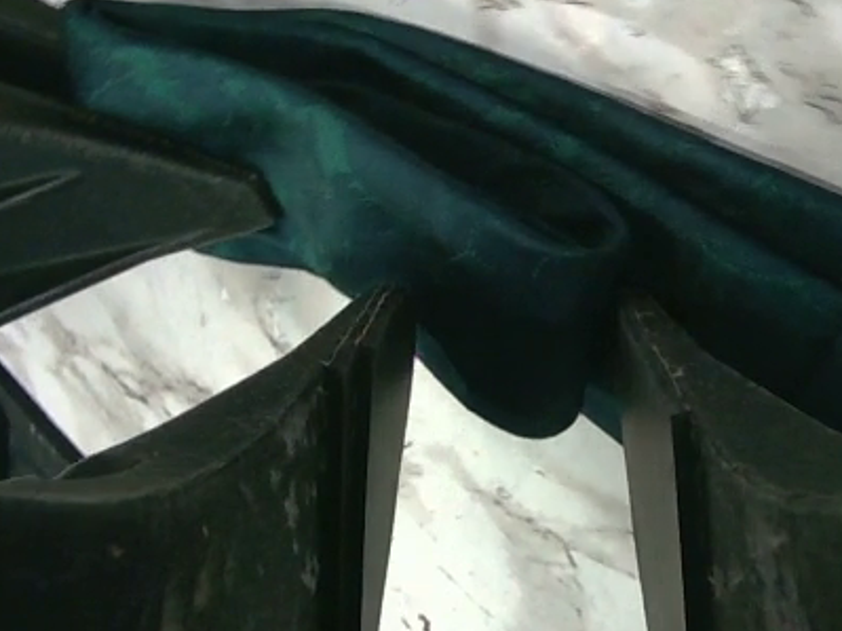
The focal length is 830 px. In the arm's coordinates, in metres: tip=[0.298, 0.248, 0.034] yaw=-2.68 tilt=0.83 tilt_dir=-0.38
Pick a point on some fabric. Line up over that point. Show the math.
Fabric: at (452, 171)
Going straight down, the gripper lands at: (508, 306)
Error right in the image ≈ -0.013 m
Error up in the image ≈ 0.022 m
Image right, in the arm's axes = (cos(yaw), sin(yaw)) = (cos(-2.68), sin(-2.68)) = (-0.895, -0.445)
Image up, in the arm's axes = (-sin(yaw), cos(yaw)) = (0.445, -0.895)
Move = error right × image right + error up × image up = -0.013 × (-0.895, -0.445) + 0.022 × (0.445, -0.895) = (0.021, -0.014) m
Goal = tip + move = (0.298, 0.248) + (0.021, -0.014) = (0.319, 0.234) m
Distance to move = √(0.021² + (-0.014)²) = 0.025 m
Lined up before the move (within 0.02 m)? 0.025 ≥ 0.02, so no
